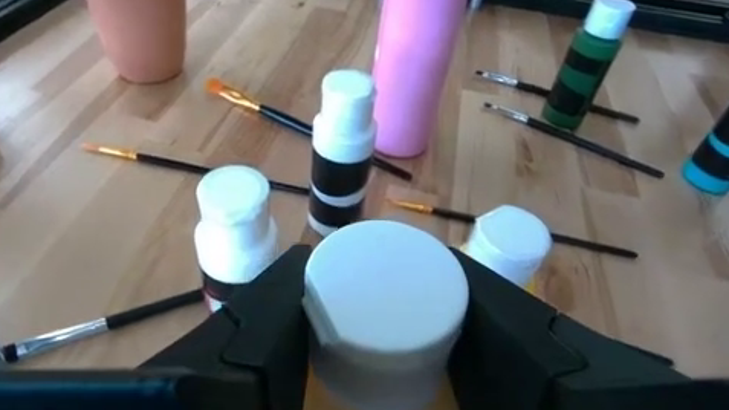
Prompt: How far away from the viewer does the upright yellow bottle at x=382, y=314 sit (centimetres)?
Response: 7.7 centimetres

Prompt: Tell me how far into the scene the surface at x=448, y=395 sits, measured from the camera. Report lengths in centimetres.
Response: 8.8 centimetres

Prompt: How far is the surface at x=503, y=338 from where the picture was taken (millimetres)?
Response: 72 millimetres

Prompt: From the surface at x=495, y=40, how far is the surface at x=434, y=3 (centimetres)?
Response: 26.1 centimetres

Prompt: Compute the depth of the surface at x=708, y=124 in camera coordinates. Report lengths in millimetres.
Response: 445 millimetres

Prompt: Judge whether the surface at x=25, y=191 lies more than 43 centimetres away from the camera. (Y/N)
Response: N

